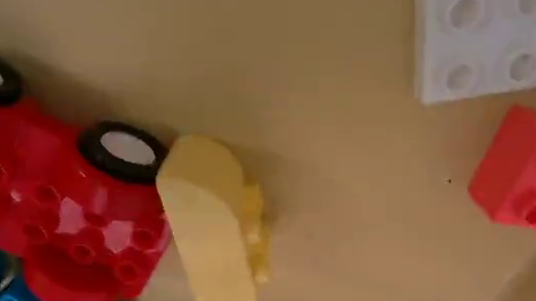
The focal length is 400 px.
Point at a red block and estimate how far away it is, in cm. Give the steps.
Position in the image: (526, 170)
Endpoints: (517, 106), (517, 225)
Apparent size = 225 - 106 = 119 px
Actual size ≈ 3.7 cm
Depth = focal length × actual size / apparent size = 400 × 3.7 / 119 = 12.4 cm
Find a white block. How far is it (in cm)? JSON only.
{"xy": [493, 28], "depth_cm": 10.8}
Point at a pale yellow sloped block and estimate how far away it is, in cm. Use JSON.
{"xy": [208, 227], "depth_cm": 11.5}
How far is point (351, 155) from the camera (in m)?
0.135
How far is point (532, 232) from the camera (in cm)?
14.9
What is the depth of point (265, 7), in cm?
11.3
